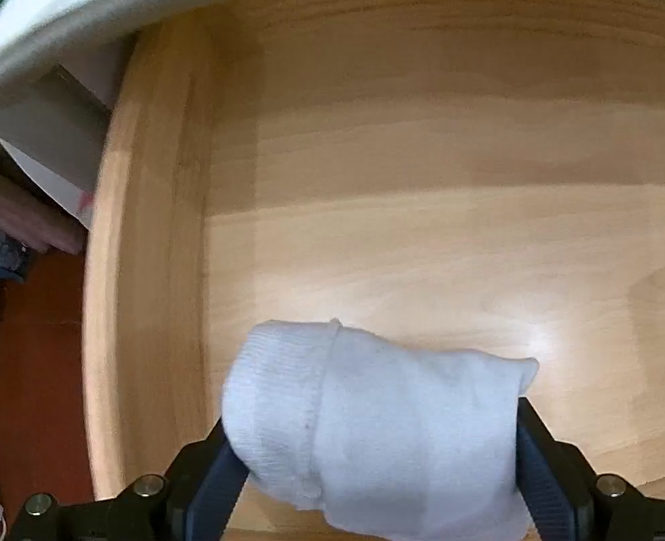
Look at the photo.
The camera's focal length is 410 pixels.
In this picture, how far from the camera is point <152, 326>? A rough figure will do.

0.15 m.

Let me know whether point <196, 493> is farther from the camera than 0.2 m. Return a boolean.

False

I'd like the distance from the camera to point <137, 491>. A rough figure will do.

0.07 m.

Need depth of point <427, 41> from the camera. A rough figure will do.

0.21 m.

